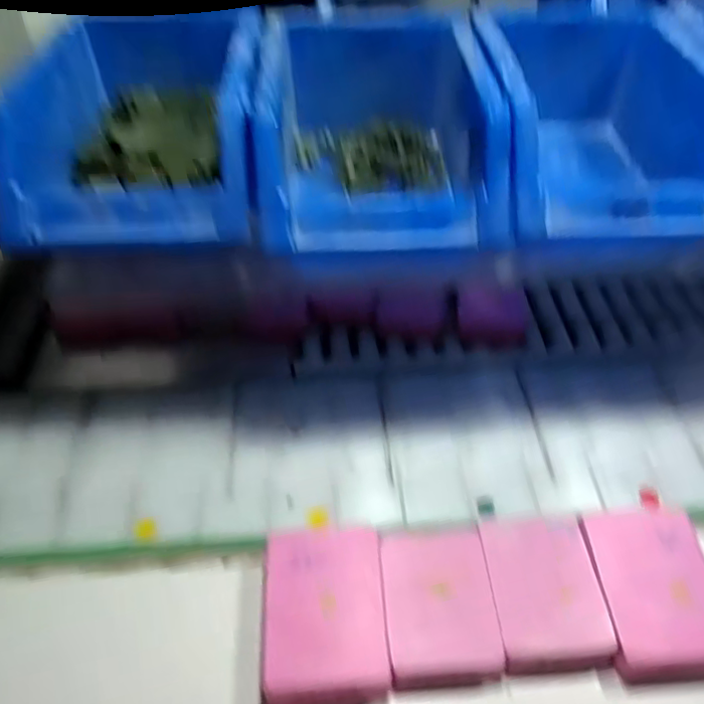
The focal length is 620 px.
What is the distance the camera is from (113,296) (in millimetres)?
442

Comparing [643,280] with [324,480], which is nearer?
[324,480]

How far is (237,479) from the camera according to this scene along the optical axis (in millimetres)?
362

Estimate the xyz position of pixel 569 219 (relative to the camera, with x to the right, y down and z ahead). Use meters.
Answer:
(0.111, -0.067, 0.313)

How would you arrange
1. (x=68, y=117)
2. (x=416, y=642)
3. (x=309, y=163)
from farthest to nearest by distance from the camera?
(x=309, y=163) → (x=68, y=117) → (x=416, y=642)

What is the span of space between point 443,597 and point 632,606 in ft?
0.302

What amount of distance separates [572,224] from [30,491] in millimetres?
337

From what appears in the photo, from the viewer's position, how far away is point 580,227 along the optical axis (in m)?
0.312

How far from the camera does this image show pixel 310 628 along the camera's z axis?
294mm

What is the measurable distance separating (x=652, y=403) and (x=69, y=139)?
389mm

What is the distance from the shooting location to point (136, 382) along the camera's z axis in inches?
16.60

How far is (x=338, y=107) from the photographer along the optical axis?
0.421 meters

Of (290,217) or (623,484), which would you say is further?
(623,484)

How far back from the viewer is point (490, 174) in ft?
0.994

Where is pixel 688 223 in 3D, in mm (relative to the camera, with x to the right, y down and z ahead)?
(172, -66, 312)

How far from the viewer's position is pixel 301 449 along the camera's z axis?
1.235 ft

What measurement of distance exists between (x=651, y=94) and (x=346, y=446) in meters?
0.296

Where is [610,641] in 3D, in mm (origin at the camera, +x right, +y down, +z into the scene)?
(123, 138, 286)

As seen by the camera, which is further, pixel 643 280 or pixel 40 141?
pixel 643 280

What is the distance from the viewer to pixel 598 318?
47.4cm

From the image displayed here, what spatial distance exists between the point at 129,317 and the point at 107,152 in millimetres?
127

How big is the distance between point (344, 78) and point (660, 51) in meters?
0.197

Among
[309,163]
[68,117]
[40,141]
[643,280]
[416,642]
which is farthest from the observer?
[643,280]
